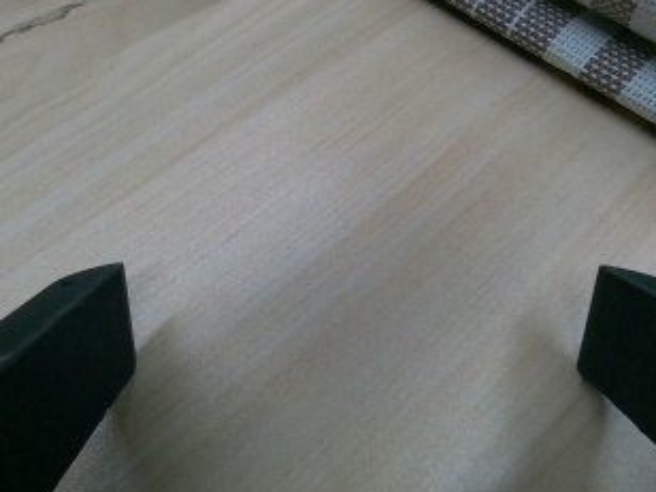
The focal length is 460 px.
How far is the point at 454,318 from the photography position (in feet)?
0.346

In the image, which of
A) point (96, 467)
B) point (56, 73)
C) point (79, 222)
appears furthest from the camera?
point (56, 73)

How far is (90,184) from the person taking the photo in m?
0.119

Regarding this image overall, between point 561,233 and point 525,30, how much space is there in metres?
0.063

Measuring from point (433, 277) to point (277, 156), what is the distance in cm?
5.2

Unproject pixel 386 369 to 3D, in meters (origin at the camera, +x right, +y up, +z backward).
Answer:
(0.013, -0.027, -0.100)

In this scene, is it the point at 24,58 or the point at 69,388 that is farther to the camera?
the point at 24,58

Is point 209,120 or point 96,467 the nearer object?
point 96,467

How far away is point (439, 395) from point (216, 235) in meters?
0.063

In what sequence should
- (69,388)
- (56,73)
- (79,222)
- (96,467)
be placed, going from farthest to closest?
(56,73), (79,222), (96,467), (69,388)

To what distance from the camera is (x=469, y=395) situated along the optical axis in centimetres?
9.8

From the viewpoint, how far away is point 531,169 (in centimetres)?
12.4

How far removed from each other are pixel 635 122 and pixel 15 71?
0.182 metres

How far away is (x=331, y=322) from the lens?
0.342ft

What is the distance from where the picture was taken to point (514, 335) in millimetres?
104

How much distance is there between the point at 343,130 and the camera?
0.129 metres

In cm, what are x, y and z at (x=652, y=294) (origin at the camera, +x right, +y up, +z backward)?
(5.0, -0.8, -7.3)

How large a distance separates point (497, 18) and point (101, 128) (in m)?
0.120

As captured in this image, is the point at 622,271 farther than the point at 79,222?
No

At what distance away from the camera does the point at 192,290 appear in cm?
10.7

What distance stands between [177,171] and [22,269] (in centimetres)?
4.4

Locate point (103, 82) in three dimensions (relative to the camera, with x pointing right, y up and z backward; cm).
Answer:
(-6.6, 4.8, -13.4)

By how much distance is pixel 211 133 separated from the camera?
0.127m
